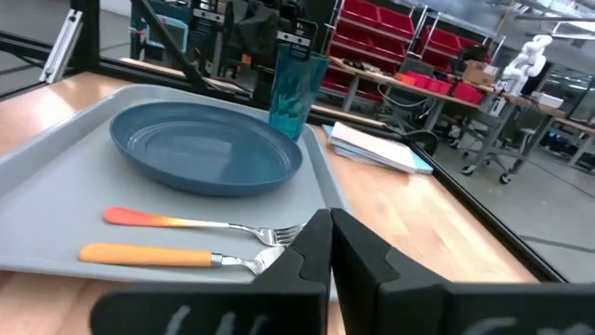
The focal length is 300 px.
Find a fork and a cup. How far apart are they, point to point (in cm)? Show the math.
Fork: pixel (118, 215), depth ≈ 27.3 cm
Cup: pixel (298, 73), depth ≈ 48.2 cm
Gap in the image plane ≈ 25.3 cm
Depth gap = 48.2 - 27.3 = 20.9 cm
Straight-line distance = √(gap in the image plane² + depth gap²) = √(25.3² + 20.9²) = 32.8 cm
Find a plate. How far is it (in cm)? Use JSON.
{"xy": [201, 148], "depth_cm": 42.1}
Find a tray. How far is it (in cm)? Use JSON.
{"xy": [69, 177], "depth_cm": 30.4}
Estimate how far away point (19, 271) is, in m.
0.19
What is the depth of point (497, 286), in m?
0.04
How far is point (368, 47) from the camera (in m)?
3.48
